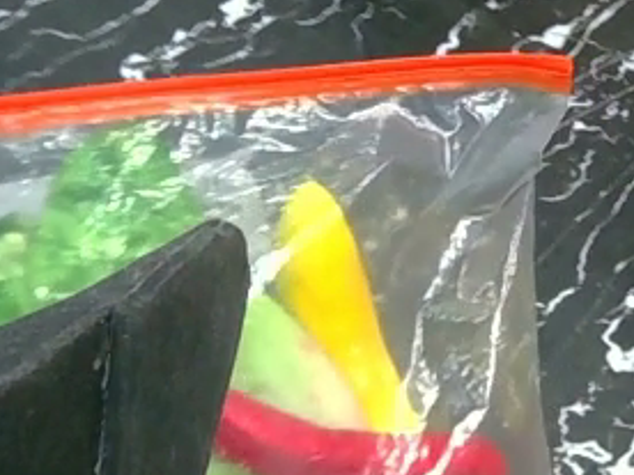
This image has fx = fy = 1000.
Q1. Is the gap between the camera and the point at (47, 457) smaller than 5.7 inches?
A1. yes

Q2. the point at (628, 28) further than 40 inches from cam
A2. no

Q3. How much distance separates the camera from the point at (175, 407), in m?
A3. around 0.124 meters

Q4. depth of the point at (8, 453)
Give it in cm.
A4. around 8.5 centimeters

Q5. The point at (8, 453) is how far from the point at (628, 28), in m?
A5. around 0.513 meters

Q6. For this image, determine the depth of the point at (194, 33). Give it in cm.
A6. around 59.8 centimeters

